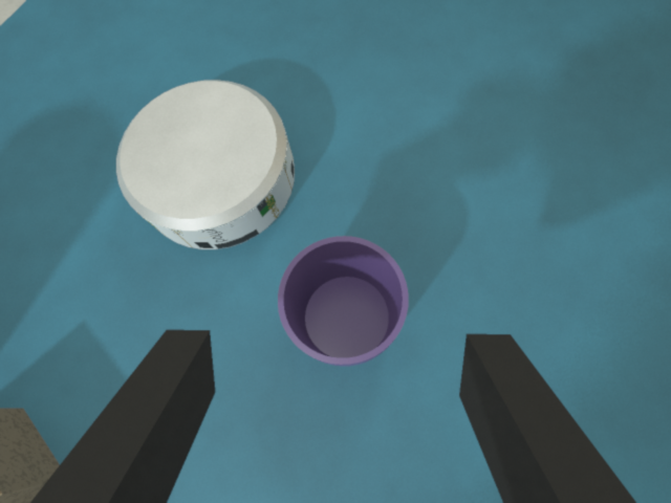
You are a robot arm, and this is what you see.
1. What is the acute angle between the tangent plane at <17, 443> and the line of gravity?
approx. 0 degrees
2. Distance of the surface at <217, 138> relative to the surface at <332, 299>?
approx. 10 cm
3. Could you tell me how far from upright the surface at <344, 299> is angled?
approx. 90 degrees
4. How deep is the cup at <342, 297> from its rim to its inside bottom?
approx. 4 cm
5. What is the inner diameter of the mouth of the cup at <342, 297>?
approx. 5 cm
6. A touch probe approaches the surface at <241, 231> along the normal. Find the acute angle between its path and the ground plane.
approx. 0 degrees
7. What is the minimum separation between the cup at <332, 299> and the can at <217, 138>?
approx. 4 cm
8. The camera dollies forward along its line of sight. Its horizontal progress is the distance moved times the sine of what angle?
approx. 19 degrees
